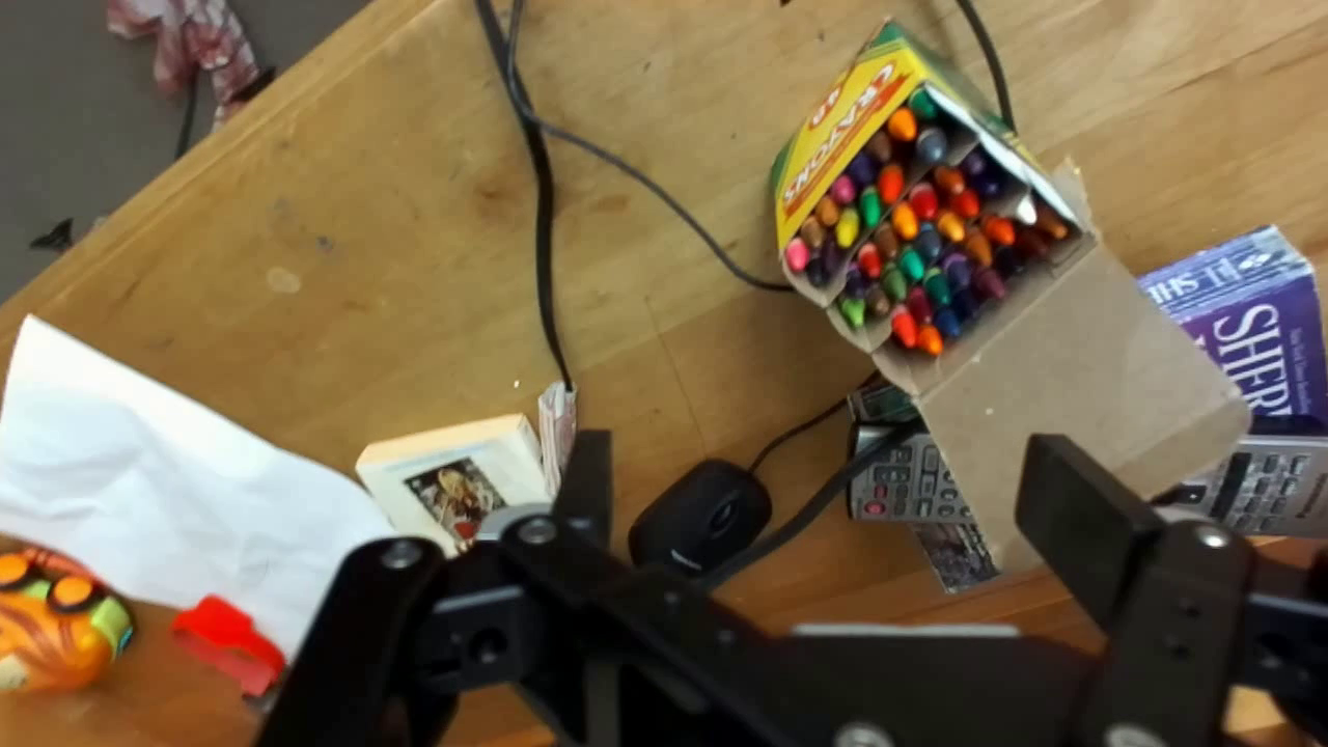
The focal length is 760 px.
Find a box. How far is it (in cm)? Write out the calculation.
Pixel: (1072, 364)
Edge pixels: (880, 368), (1088, 213)
Apparent span = sqrt((1088 - 880)^2 + (368 - 213)^2) = 259 px
Real span ≈ 7.6 cm
Distance = focal length * real span / apparent span = 760 * 7.6 / 259 = 22.3 cm
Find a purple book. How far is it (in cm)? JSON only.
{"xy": [1238, 294], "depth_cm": 27.6}
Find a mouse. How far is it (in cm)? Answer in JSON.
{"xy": [708, 515], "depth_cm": 43.7}
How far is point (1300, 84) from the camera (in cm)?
30.2
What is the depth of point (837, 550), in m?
0.48
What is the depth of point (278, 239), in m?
0.38
